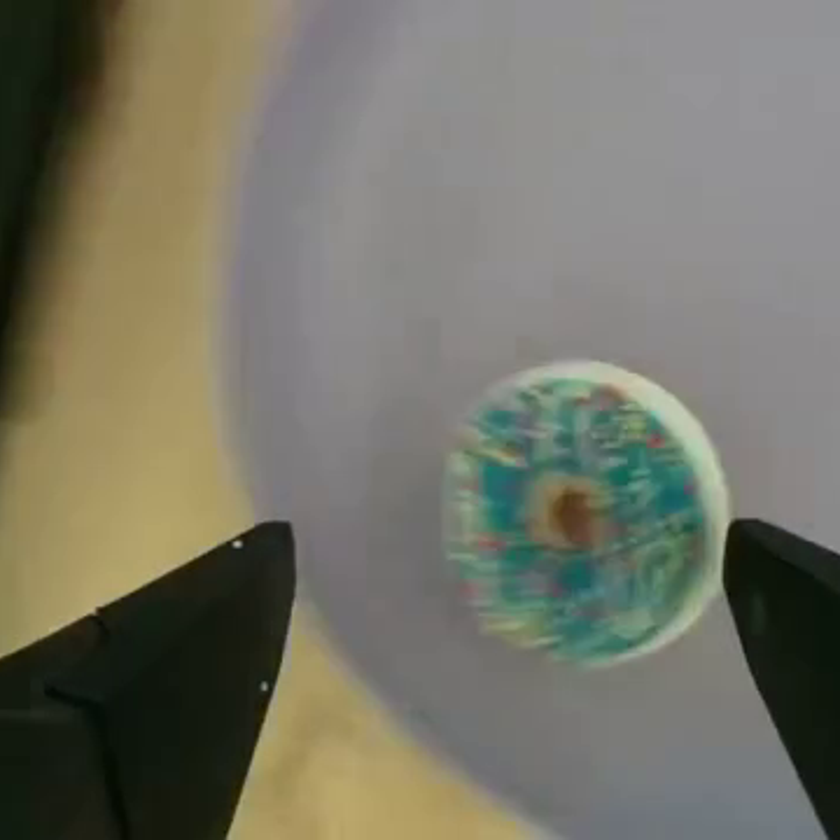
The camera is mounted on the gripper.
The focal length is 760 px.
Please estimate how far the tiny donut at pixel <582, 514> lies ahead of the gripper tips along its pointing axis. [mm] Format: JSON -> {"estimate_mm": 12}
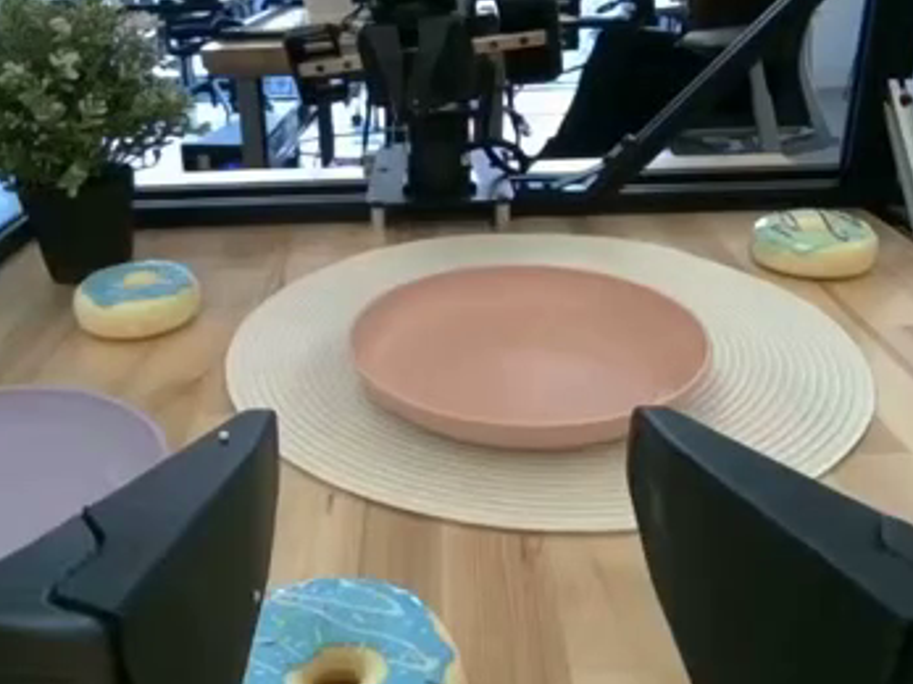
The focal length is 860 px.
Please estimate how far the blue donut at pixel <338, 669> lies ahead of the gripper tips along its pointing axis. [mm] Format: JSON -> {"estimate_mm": 113}
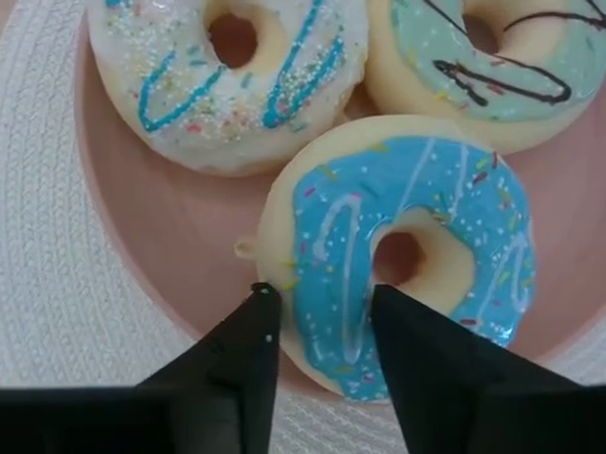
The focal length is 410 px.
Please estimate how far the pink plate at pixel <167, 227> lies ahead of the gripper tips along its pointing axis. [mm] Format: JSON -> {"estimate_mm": 25}
